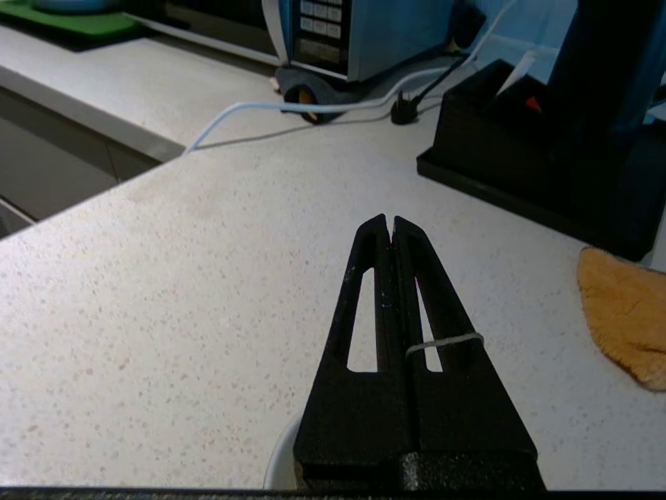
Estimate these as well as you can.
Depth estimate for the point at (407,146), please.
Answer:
21.7 in
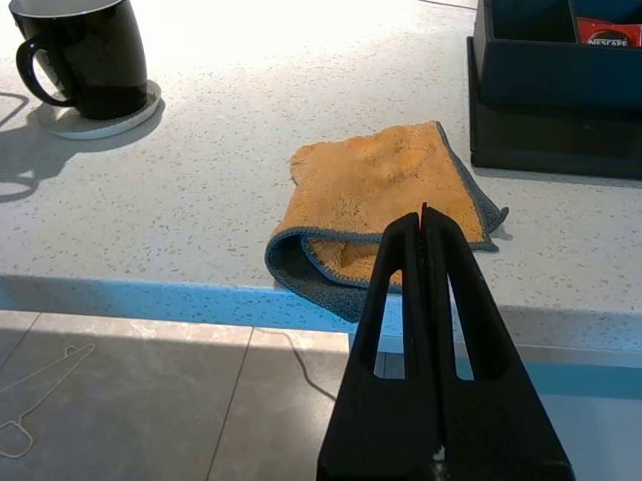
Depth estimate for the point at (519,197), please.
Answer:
13.5 in
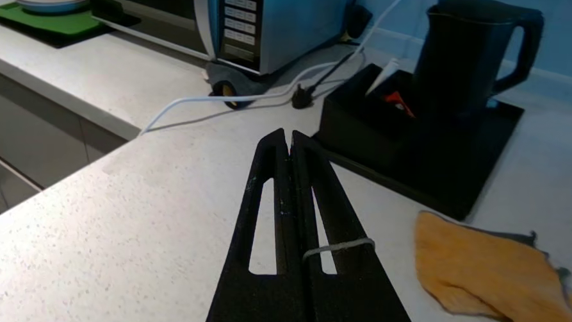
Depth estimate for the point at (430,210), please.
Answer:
22.0 in
